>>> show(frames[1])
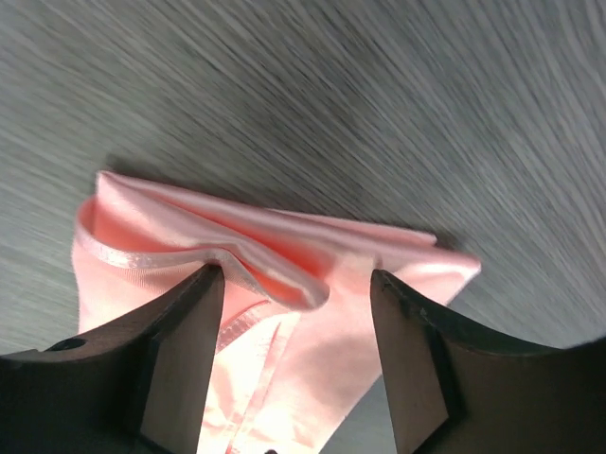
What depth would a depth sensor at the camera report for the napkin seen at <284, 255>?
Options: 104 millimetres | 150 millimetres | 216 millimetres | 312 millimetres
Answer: 150 millimetres
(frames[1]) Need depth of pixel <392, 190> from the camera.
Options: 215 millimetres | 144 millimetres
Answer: 144 millimetres
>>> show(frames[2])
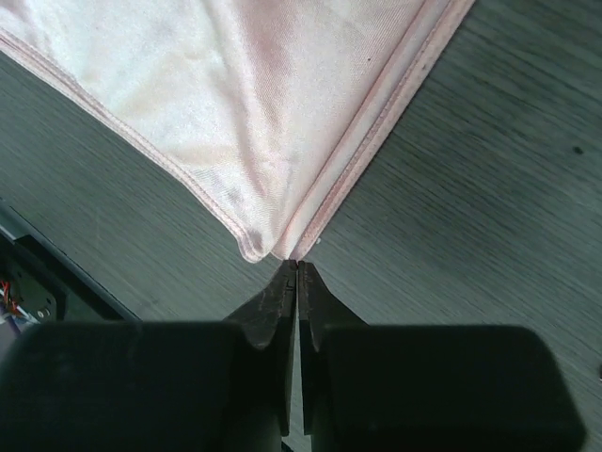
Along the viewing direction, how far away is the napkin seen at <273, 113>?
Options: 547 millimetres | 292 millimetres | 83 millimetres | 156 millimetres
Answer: 156 millimetres
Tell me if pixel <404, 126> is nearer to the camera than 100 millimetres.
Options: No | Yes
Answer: No
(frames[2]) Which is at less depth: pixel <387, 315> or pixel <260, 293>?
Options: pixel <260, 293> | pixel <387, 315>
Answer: pixel <260, 293>
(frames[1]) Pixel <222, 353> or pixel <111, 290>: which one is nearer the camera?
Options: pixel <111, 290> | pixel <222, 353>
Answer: pixel <111, 290>
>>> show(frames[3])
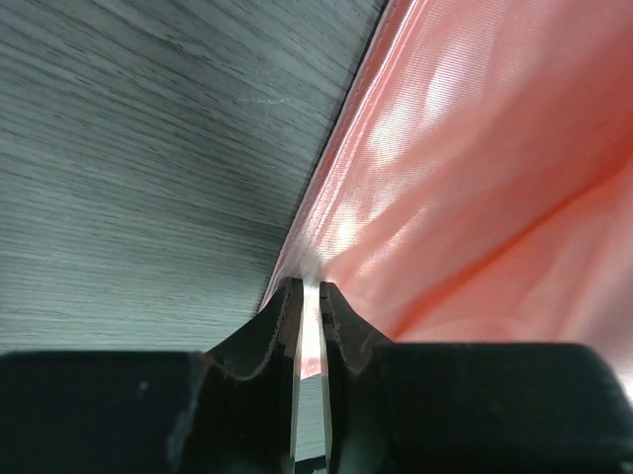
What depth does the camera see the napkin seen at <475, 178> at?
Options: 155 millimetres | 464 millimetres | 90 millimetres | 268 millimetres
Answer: 155 millimetres
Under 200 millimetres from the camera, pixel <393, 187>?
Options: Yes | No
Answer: Yes
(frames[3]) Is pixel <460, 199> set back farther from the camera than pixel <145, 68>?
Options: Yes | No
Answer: Yes
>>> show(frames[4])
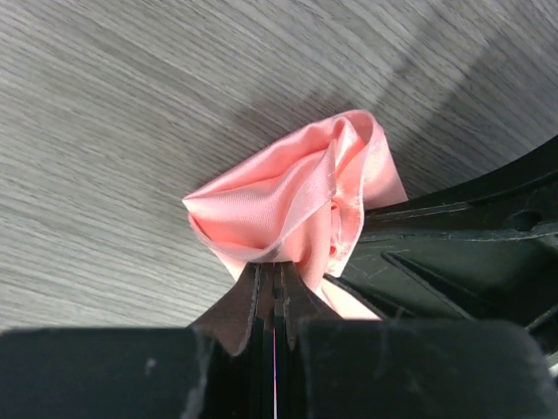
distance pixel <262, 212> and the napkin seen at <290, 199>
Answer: 11 millimetres
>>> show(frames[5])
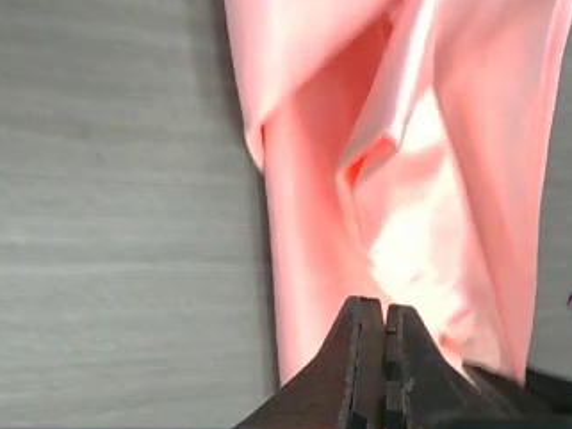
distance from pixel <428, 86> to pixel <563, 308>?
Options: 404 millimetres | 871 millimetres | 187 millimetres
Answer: 187 millimetres
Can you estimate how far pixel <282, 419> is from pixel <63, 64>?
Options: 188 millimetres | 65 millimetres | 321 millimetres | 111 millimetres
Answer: 188 millimetres
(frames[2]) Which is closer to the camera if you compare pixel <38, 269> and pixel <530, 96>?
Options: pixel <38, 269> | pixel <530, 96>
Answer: pixel <530, 96>
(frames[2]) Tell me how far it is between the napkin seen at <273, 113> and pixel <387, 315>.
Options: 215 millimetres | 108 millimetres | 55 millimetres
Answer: 108 millimetres
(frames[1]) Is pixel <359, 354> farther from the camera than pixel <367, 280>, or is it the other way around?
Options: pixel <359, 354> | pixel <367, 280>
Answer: pixel <359, 354>
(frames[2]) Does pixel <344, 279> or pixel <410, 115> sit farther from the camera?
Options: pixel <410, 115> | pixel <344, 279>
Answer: pixel <344, 279>
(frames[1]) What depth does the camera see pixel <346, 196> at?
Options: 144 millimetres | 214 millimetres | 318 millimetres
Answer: 144 millimetres
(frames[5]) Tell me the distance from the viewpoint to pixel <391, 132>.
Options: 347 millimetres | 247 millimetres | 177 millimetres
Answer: 247 millimetres
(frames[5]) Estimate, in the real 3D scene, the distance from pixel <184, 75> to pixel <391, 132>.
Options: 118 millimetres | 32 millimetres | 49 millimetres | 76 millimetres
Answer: 76 millimetres
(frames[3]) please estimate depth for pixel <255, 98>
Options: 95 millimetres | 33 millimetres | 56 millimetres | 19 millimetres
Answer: 95 millimetres
